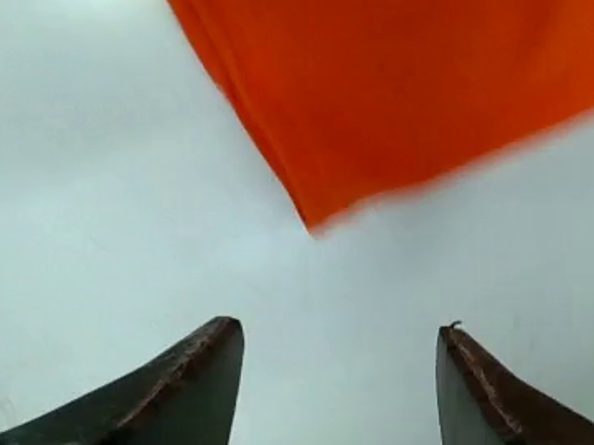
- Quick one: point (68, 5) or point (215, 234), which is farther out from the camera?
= point (215, 234)
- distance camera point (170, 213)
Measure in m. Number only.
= 0.242
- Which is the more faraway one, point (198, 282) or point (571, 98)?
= point (198, 282)
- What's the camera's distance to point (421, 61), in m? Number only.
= 0.209
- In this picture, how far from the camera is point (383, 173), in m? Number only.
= 0.233
